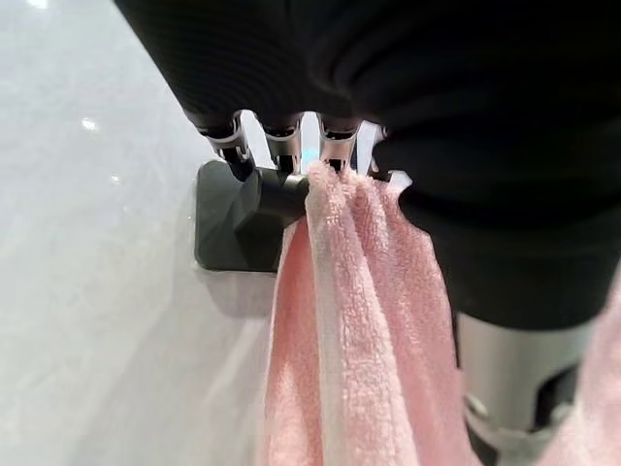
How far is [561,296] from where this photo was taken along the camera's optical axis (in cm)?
5.3

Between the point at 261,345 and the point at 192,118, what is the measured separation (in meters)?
0.149

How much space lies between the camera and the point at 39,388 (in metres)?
0.160

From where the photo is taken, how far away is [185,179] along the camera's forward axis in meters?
0.204

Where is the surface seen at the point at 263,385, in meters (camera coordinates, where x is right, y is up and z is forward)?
(-0.036, -0.090, 0.203)

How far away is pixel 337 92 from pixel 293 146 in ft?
0.273

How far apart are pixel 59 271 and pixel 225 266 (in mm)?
89

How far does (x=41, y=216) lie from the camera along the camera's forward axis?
171mm

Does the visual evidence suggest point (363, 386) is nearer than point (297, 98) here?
No

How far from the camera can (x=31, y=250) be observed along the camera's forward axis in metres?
0.167

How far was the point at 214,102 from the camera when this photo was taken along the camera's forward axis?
0.297 feet

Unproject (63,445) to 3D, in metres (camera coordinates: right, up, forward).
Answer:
(-0.135, -0.103, 0.160)

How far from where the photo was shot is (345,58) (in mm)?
55

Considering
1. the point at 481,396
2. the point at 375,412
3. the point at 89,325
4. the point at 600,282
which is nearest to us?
the point at 600,282

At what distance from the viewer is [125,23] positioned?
0.201 m

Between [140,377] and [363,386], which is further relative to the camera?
[140,377]

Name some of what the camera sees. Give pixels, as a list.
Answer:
- bunched towel (349, 321)

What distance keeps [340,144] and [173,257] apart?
0.419 ft
